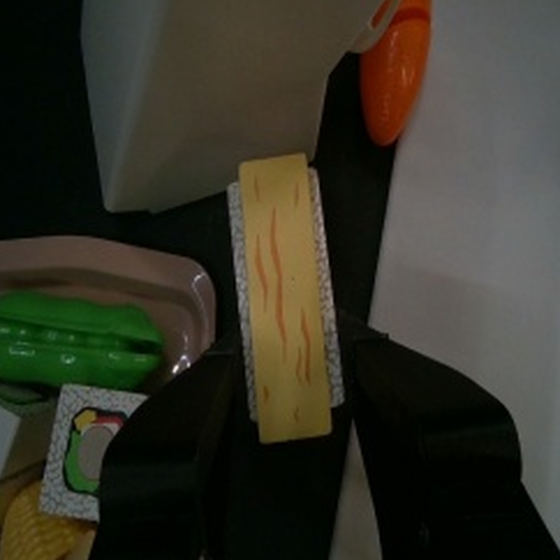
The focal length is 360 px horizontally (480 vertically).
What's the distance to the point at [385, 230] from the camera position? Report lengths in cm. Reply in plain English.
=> From where the picture was taken, the point at [385, 230] is about 18.8 centimetres away.
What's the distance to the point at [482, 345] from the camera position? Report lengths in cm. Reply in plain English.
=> From where the picture was taken, the point at [482, 345] is about 18.3 centimetres away.
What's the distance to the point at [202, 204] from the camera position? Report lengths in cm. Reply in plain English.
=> From where the picture was taken, the point at [202, 204] is about 19.1 centimetres away.
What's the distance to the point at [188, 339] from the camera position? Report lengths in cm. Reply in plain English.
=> From where the picture was taken, the point at [188, 339] is about 18.2 centimetres away.
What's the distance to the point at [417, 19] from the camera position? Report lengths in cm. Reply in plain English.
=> From where the picture was taken, the point at [417, 19] is about 17.0 centimetres away.
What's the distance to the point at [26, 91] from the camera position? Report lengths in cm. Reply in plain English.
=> From where the picture was taken, the point at [26, 91] is about 19.6 centimetres away.
